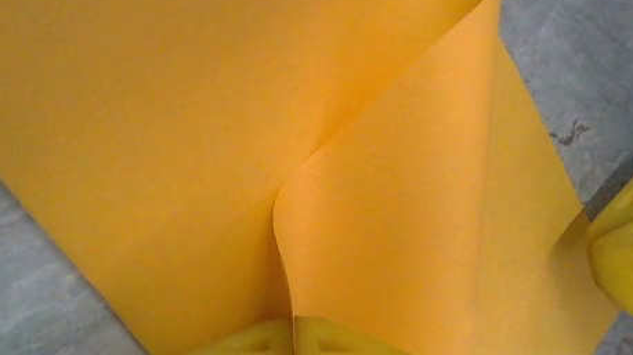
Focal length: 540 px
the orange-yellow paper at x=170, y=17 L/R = left
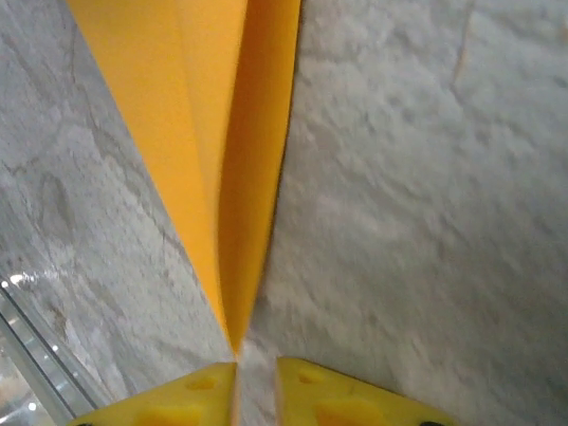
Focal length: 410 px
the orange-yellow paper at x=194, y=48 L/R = left
